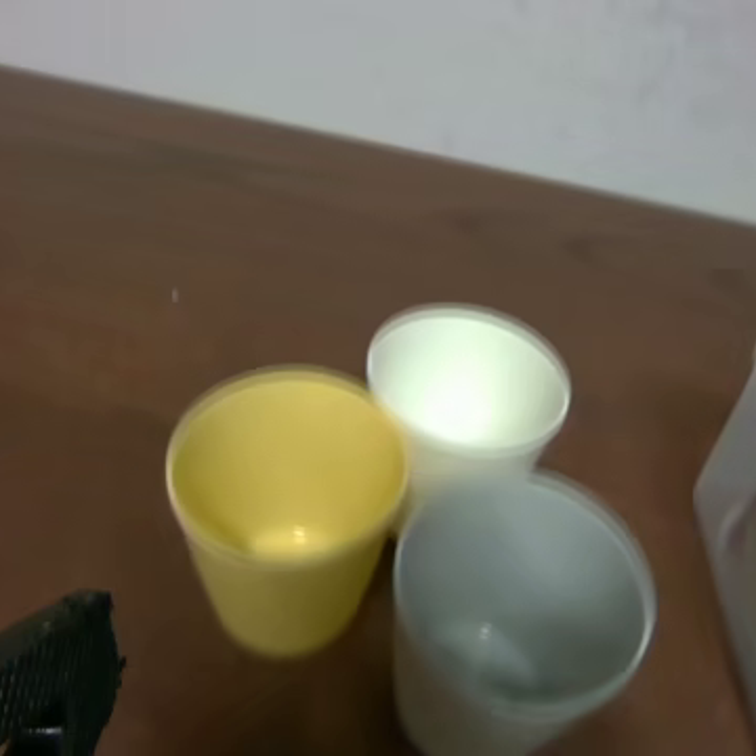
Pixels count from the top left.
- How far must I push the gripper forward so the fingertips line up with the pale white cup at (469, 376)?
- approximately 199 millimeters
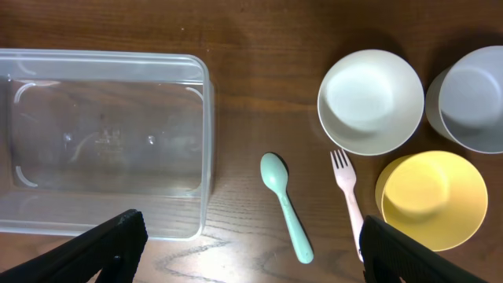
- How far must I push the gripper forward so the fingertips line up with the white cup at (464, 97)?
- approximately 249 millimeters
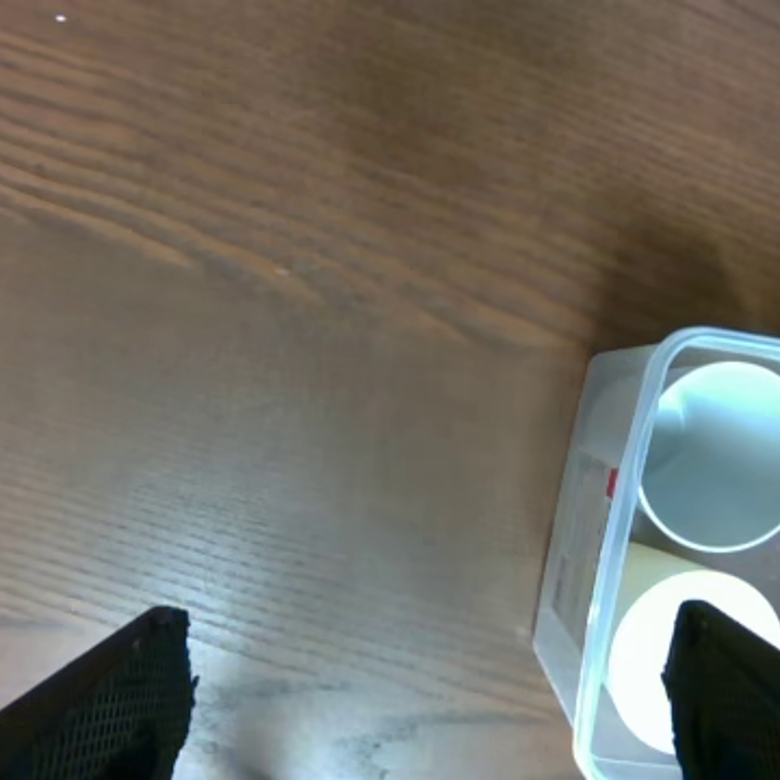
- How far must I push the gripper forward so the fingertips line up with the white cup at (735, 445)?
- approximately 208 millimeters
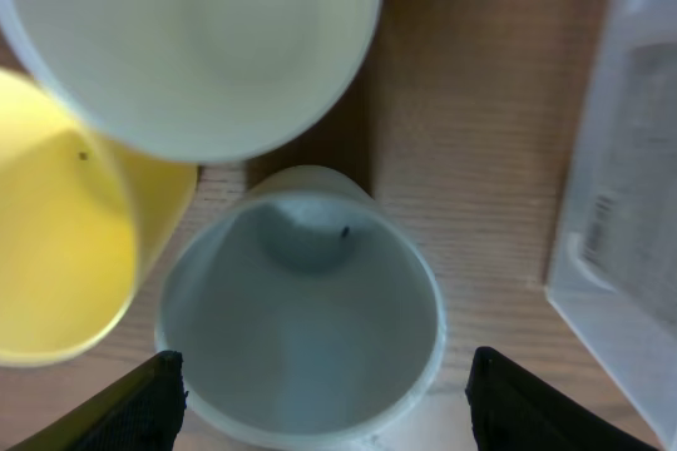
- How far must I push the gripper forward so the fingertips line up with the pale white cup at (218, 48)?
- approximately 104 millimeters
